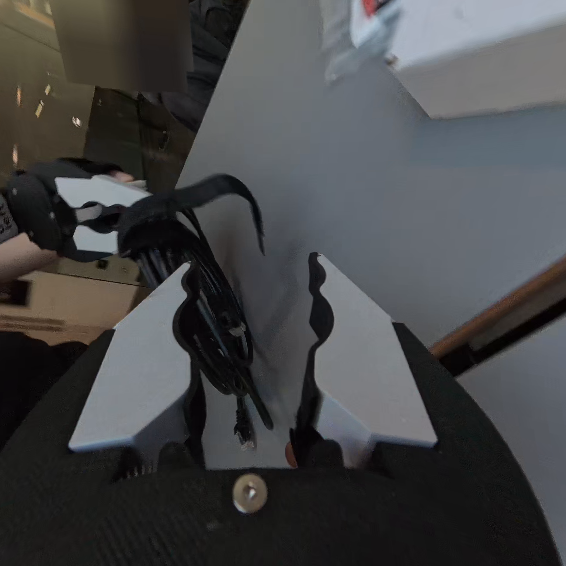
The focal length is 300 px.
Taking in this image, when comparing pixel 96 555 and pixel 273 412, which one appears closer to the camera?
pixel 96 555

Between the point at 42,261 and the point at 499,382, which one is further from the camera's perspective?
the point at 42,261

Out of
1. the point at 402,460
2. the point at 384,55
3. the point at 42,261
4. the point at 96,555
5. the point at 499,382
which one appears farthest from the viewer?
the point at 42,261

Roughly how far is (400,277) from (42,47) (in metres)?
2.469

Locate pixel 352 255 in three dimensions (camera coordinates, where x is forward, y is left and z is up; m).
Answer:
(0.246, -0.054, 0.021)

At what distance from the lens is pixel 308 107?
319 millimetres

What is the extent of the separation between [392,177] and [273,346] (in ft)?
0.607

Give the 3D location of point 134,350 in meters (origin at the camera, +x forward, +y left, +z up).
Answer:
(0.080, 0.042, -0.019)

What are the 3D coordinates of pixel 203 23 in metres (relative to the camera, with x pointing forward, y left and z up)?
(1.388, 0.385, 1.222)

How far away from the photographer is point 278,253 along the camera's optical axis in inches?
12.71

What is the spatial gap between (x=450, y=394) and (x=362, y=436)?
0.026 meters

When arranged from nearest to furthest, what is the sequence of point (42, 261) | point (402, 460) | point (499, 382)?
point (402, 460)
point (499, 382)
point (42, 261)

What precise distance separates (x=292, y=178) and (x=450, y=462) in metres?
0.300

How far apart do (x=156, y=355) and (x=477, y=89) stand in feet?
0.679

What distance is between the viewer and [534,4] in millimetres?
129

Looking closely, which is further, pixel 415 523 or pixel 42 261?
pixel 42 261

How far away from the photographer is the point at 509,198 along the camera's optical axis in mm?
172

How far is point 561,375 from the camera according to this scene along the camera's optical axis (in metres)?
0.146

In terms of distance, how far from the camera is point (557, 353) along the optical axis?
0.148 meters

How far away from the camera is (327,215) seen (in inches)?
10.77

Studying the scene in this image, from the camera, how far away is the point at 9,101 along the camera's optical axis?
1.710m

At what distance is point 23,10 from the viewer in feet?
4.911

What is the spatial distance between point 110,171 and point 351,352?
0.287m
